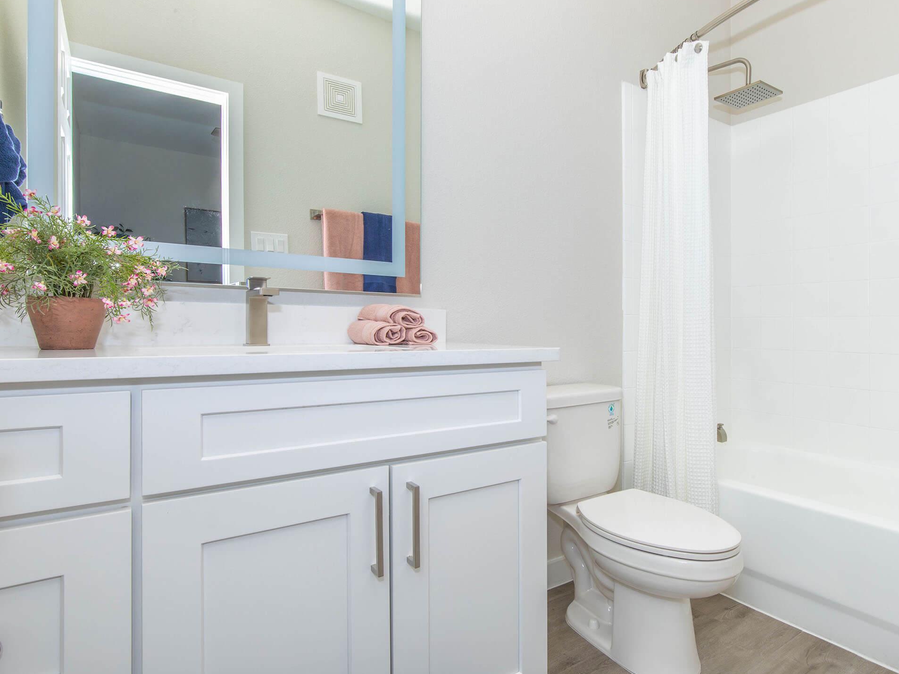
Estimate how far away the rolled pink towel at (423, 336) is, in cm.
144.8
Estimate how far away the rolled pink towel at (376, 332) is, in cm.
139.9
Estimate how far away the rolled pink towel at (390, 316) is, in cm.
146.3
